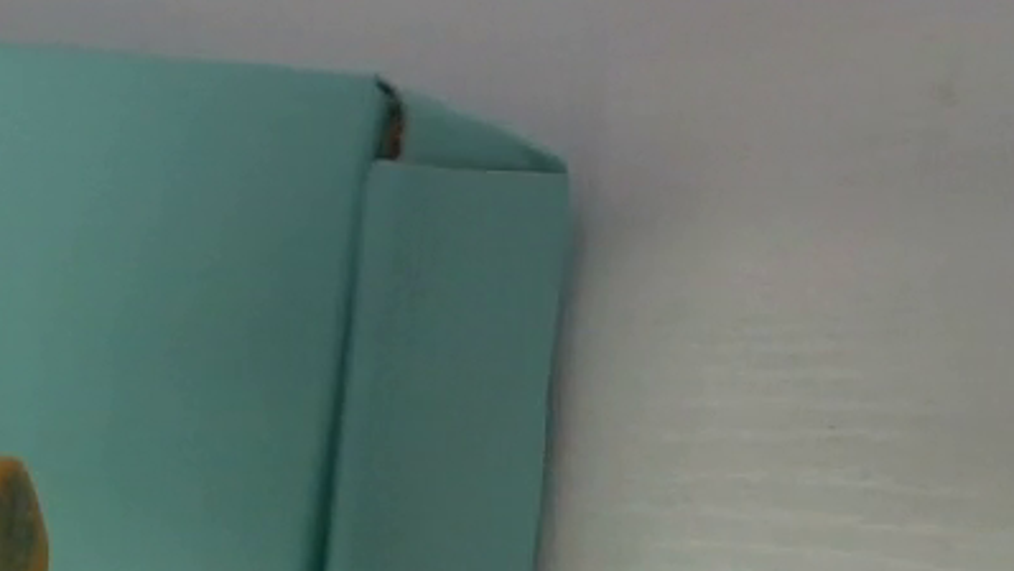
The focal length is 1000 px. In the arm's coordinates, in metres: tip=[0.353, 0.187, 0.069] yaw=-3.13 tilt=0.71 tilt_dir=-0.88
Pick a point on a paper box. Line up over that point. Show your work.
Paper box: pixel (248, 299)
Going straight down, the gripper lands at: (715, 422)
Error right in the picture ~ -0.045 m
Error up in the picture ~ 0.020 m
Picture right, in the arm's axes = (cos(yaw), sin(yaw)) = (cos(-3.13), sin(-3.13)) = (-1.000, -0.012)
Picture up, in the arm's axes = (-sin(yaw), cos(yaw)) = (0.012, -1.000)
Move = error right * picture right + error up * picture up = -0.045 * (-1.000, -0.012) + 0.020 * (0.012, -1.000) = (0.045, -0.019) m
New position = tip + move = (0.353, 0.187) + (0.045, -0.019) = (0.398, 0.168) m
Distance to move = sqrt(0.045**2 + (-0.019)**2) = 0.049 m
Lined up already (within 0.02 m)? 0.049 >= 0.02, so no
